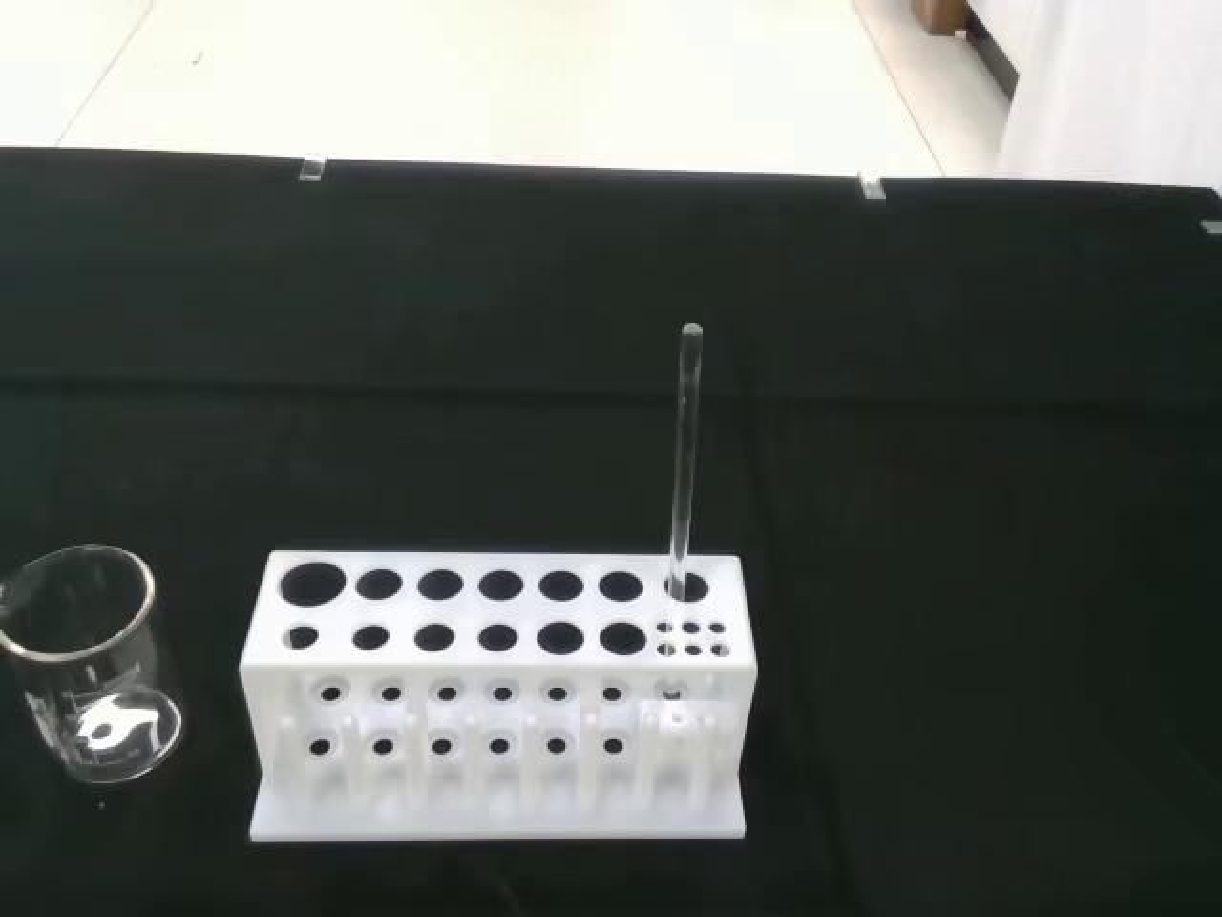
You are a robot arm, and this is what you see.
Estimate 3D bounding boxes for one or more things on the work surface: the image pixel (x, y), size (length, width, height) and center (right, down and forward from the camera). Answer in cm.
white test tube rack: [392, 696], [22.5, 9.8, 9.0], [-5.0, 11.4, 55.7] cm

